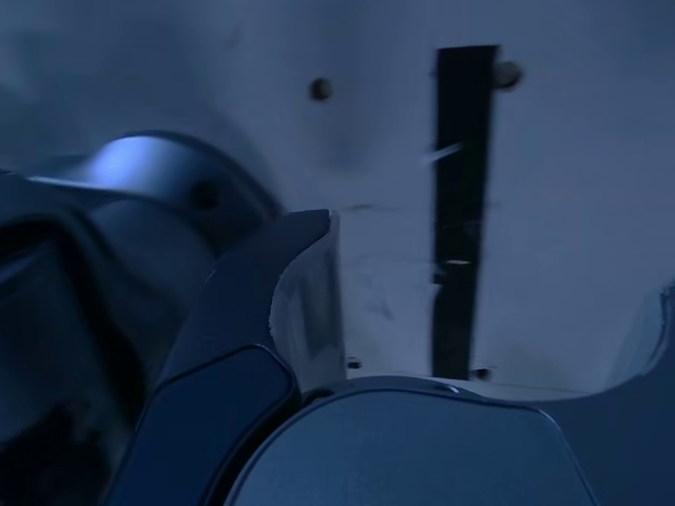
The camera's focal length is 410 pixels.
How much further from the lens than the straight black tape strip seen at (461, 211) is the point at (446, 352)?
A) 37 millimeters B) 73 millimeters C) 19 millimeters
A
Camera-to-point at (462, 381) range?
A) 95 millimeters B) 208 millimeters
B
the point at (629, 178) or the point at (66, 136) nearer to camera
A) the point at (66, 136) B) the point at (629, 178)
B
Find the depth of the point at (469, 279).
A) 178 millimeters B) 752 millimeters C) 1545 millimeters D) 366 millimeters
A
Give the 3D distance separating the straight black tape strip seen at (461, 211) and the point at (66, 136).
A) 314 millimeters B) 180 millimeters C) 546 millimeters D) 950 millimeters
B
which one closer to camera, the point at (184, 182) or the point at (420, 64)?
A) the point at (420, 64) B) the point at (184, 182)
A
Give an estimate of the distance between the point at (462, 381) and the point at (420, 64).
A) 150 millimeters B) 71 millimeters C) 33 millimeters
A
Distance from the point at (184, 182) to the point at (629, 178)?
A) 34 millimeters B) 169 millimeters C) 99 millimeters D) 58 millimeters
B
